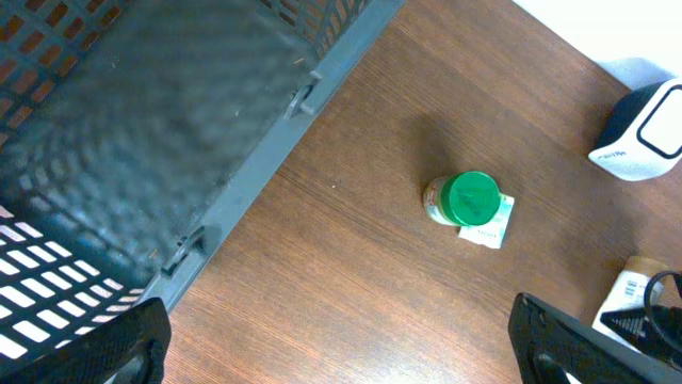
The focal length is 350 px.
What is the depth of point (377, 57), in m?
0.488
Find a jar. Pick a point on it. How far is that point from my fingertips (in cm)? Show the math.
Where the fingertips would meet: at (338, 315), depth ≈ 9.5 cm
Jar: at (463, 197), depth ≈ 40.6 cm
Forward = object depth - fingertip depth = 40.6 - 9.5 = 31.1 cm
Right of the fingertips ≈ 14.3 cm
Down from the fingertips ≈ -2.8 cm
Total distance = √(forward² + right² + down²) = √(31.1² + 14.3² + (-2.8)²) = 34.3 cm
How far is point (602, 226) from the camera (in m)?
0.530
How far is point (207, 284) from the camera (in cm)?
43.6
